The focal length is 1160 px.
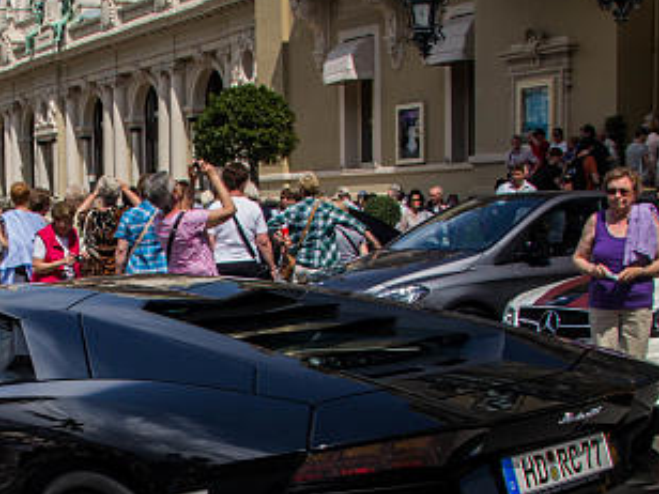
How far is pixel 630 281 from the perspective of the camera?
6922 millimetres

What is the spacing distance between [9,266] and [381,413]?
7232 millimetres

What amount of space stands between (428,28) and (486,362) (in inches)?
594

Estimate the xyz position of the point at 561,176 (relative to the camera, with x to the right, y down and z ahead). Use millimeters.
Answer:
(3221, -970, 16395)

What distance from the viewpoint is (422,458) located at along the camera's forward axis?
3025 millimetres

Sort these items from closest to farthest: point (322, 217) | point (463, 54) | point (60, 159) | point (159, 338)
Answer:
point (159, 338)
point (322, 217)
point (463, 54)
point (60, 159)

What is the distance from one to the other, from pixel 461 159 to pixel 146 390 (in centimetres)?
2150

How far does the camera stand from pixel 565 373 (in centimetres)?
375

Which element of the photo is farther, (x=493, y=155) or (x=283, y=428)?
(x=493, y=155)

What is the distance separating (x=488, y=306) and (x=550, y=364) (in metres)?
5.53

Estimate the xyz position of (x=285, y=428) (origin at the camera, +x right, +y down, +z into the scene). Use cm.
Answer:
(-12, 48, 304)

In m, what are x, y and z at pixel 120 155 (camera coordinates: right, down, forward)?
(-8.41, -3.69, 46.92)

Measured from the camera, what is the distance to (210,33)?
3930 cm

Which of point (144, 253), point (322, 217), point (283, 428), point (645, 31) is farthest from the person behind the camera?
point (645, 31)

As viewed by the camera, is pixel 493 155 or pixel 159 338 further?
pixel 493 155

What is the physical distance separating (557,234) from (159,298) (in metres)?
6.39

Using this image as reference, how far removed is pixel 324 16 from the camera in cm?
2781

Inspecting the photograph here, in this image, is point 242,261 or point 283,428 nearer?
point 283,428

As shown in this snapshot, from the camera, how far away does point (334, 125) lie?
90.5 ft

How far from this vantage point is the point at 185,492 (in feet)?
9.92

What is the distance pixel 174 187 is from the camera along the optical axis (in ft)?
29.0

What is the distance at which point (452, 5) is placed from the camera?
78.5ft

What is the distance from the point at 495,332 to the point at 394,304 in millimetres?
502
